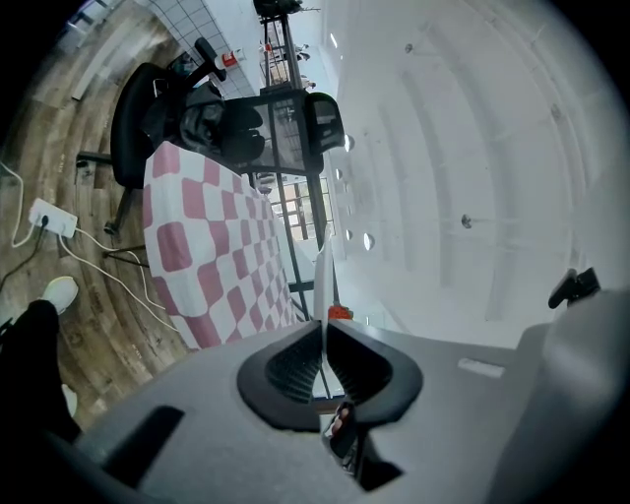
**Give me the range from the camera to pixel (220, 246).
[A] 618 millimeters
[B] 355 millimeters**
B

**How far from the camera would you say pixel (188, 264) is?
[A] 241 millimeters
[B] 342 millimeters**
A

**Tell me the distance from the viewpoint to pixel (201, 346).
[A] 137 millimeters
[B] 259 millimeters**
B

